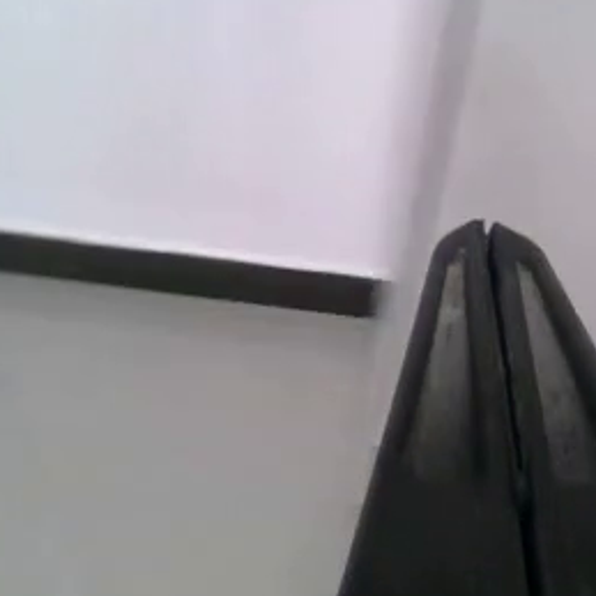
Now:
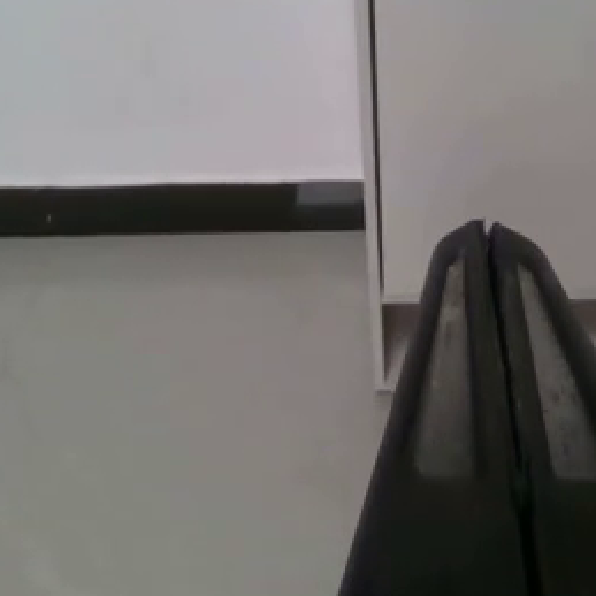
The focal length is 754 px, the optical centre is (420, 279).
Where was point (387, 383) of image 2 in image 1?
hidden
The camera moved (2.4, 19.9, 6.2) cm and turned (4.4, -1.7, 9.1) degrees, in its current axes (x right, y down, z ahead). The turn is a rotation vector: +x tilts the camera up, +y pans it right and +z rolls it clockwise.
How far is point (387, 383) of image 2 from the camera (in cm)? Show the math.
Match in image 1: hidden, so can't triangulate
Depth by eye ≈ 72.3 cm
